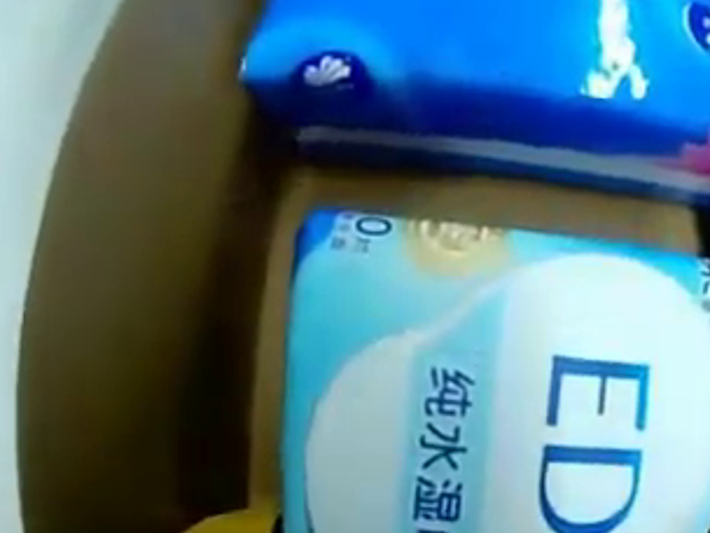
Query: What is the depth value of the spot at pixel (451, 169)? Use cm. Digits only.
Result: 12.9
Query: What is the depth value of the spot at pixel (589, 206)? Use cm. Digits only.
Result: 12.7
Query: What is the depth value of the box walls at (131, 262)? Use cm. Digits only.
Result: 8.3
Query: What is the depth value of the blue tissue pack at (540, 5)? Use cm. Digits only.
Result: 8.6
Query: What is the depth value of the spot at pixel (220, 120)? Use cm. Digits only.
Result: 10.5
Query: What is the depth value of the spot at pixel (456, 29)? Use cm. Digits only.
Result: 8.9
